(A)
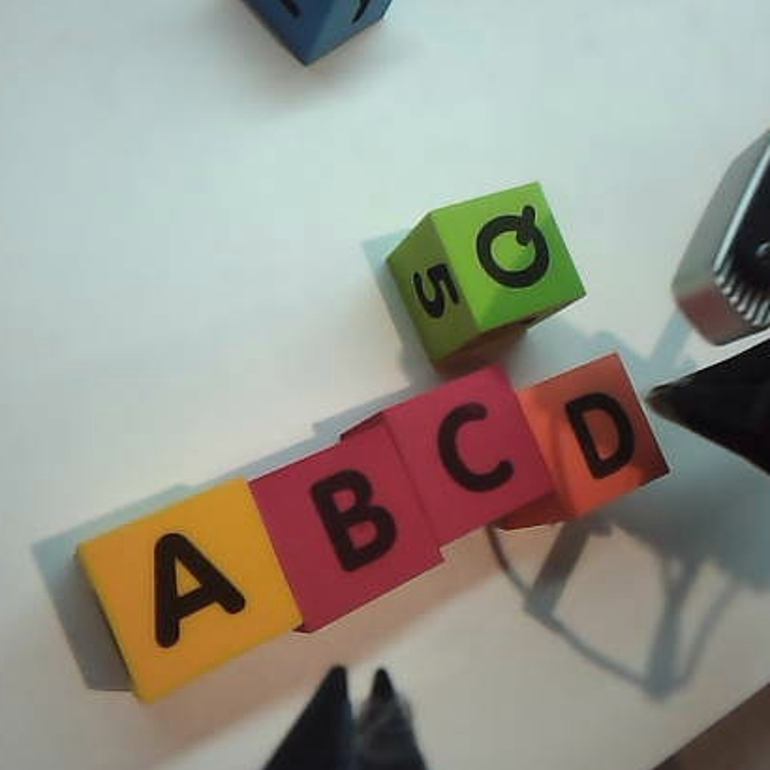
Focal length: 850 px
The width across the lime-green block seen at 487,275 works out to 5 centimeters.
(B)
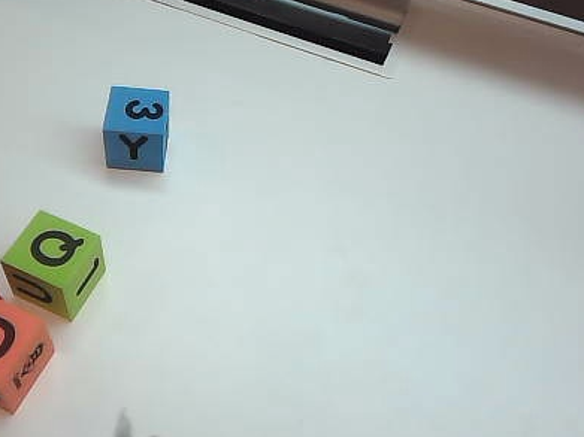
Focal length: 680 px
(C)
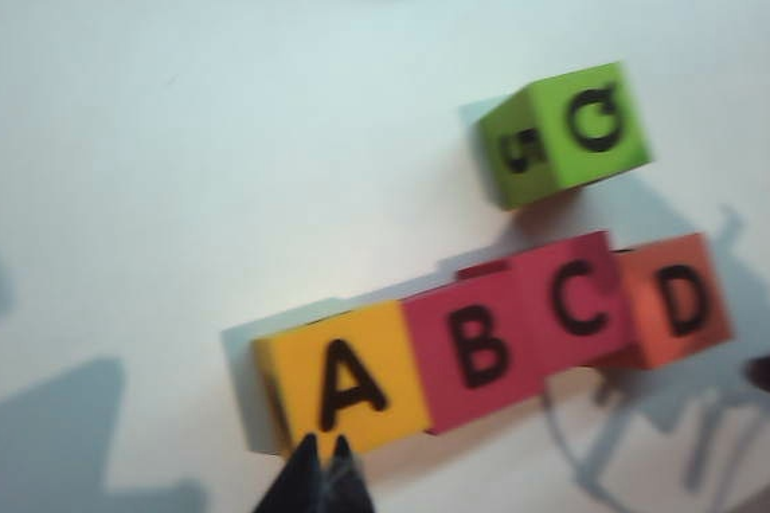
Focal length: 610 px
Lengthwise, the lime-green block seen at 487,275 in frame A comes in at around 7 centimeters.
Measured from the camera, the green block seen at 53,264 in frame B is 47 centimeters away.
